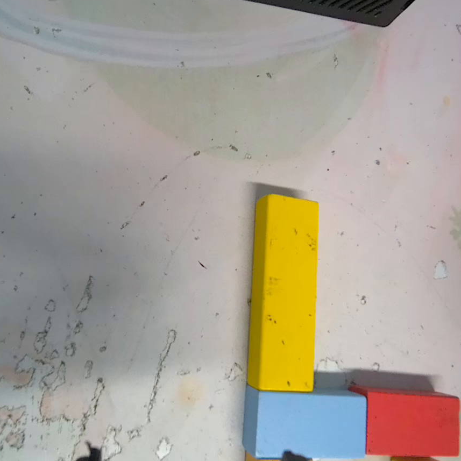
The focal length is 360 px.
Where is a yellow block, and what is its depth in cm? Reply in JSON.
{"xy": [281, 355], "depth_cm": 17.5}
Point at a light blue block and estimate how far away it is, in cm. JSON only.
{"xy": [313, 424], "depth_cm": 17.5}
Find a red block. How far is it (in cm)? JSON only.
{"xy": [410, 419], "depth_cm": 19.0}
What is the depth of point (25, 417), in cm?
15.7
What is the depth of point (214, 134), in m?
0.192
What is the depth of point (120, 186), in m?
0.177
